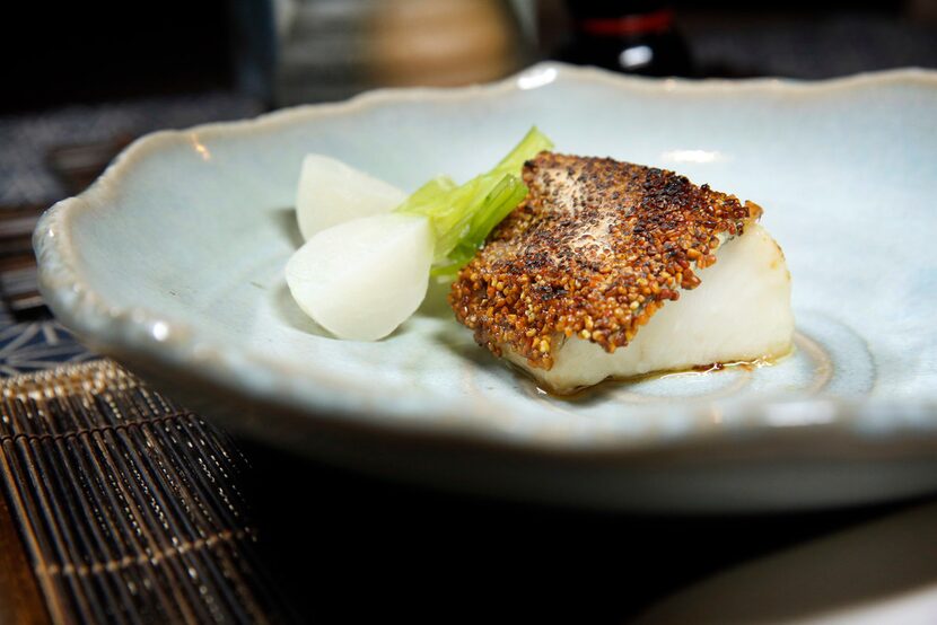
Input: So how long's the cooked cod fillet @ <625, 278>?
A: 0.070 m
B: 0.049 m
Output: A
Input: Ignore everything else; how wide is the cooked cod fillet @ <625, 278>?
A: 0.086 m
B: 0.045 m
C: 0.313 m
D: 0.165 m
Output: B
